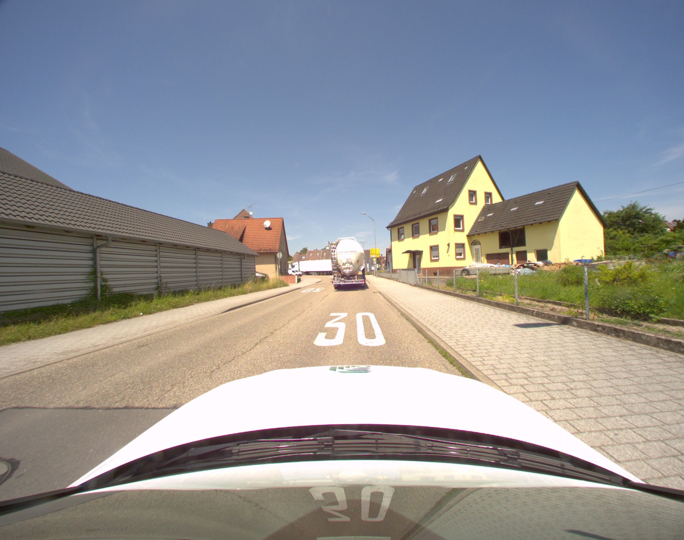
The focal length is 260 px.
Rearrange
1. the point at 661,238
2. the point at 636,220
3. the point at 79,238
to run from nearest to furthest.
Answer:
the point at 79,238 → the point at 661,238 → the point at 636,220

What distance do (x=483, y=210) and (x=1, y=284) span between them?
102ft

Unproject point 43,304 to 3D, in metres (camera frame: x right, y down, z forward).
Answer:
(-8.85, 1.04, 7.47)

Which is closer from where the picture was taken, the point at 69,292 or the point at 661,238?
the point at 69,292

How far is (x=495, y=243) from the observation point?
77.4ft

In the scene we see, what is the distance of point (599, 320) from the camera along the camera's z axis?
5.14 meters

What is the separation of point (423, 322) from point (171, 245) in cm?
1252

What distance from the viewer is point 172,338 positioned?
6.03m

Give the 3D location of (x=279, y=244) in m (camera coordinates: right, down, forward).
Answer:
(-8.70, -3.03, 32.96)

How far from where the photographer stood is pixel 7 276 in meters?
6.76

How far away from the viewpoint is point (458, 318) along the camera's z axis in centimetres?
671

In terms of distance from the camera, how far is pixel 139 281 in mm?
10719

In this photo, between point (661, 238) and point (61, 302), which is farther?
point (661, 238)

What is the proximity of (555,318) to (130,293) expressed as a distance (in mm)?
14011

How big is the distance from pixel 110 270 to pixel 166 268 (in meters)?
2.77

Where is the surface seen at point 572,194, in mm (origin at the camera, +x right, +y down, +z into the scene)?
(17098, -5520, 19385)

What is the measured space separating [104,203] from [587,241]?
102 feet

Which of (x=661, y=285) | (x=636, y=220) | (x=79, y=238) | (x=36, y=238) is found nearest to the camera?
(x=661, y=285)

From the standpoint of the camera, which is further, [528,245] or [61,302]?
[528,245]

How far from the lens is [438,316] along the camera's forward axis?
705 centimetres

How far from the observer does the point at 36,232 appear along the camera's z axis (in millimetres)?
7383

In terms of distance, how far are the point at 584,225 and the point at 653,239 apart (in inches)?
1265

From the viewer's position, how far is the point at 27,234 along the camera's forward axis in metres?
7.16
